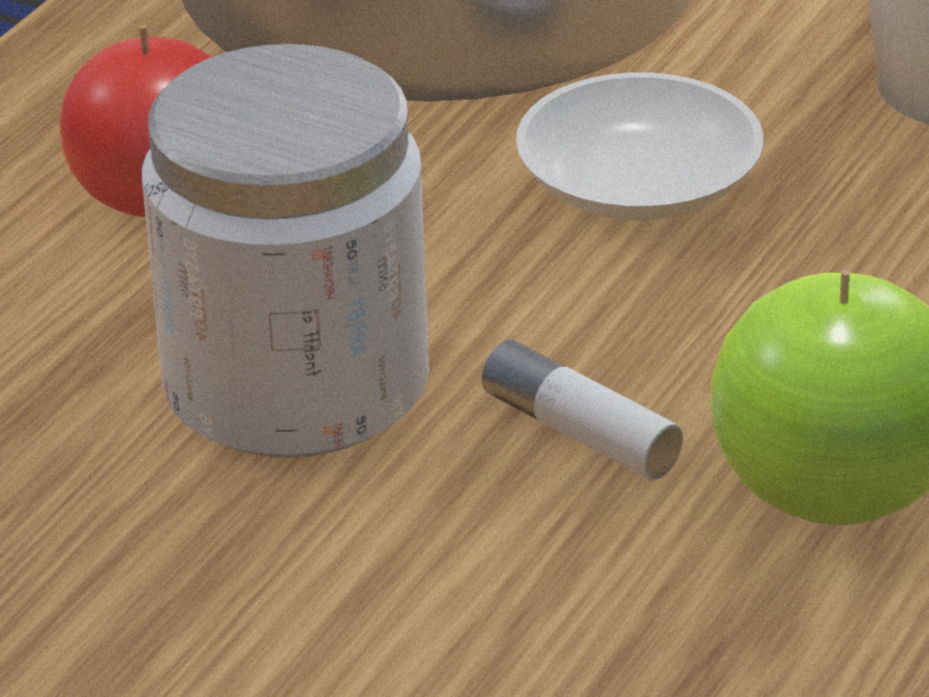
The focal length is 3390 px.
- The battery: how wide? (in mm) Return JSON.
- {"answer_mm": 18}
- The jar: how wide? (in mm) Return JSON.
- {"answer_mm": 80}
- How long is the jar please? (in mm) Return JSON.
- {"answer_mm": 123}
- Give the true size of the battery along its longest axis. (in mm) Return JSON.
- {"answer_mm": 67}
